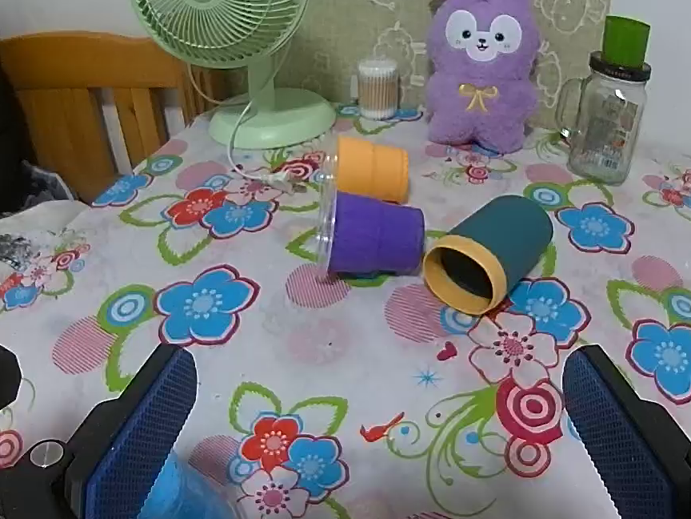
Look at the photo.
**narrower than 8 cm, the purple cup? Yes or no?**
yes

**Give the depth of the purple cup relative to the camera. Reply in plain English.**
Seen from the camera, the purple cup lies at a depth of 36.6 cm.

**Camera-to-purple plush toy range? Reply in plain English.**
The purple plush toy appears at a camera distance of 54.7 cm.

**what length is the purple cup
Reply in plain English.**
The real-world length of the purple cup comes to approximately 8.0 cm.

